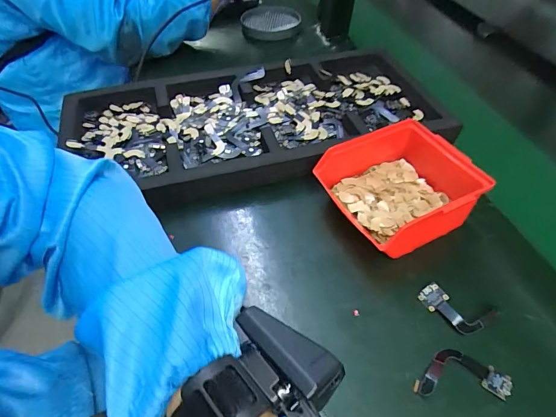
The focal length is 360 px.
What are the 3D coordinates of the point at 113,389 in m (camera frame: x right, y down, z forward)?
(-0.084, 0.092, 0.184)

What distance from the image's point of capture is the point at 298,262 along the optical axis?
0.365 m

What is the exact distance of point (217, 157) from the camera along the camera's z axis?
43.7 cm

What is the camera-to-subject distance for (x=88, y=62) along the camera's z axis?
0.644 meters

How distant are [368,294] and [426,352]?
2.69 inches

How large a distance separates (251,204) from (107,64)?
0.437 meters

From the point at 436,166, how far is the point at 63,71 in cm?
66.1

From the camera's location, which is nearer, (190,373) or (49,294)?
(190,373)

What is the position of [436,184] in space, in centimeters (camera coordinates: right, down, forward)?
(17.6, -2.6, 40.1)

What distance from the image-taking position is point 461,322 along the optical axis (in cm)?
31.6

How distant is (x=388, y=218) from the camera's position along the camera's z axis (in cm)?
37.8

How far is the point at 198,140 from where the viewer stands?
0.458 meters

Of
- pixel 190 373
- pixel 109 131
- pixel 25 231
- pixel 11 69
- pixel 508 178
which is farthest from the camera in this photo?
pixel 508 178

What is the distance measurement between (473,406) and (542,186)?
1.288 m

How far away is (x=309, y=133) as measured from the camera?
46.4 centimetres

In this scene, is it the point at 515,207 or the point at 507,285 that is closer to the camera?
the point at 507,285

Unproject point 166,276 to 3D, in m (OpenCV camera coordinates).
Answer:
(-0.063, 0.038, 0.204)

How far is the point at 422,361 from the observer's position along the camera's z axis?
29.8cm

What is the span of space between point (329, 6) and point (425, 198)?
39.7 centimetres

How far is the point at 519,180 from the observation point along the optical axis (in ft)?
4.381

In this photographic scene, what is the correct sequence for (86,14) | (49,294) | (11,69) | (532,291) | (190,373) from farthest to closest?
(11,69)
(86,14)
(532,291)
(49,294)
(190,373)

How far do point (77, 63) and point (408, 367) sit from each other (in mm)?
703

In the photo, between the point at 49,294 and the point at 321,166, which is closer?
the point at 49,294
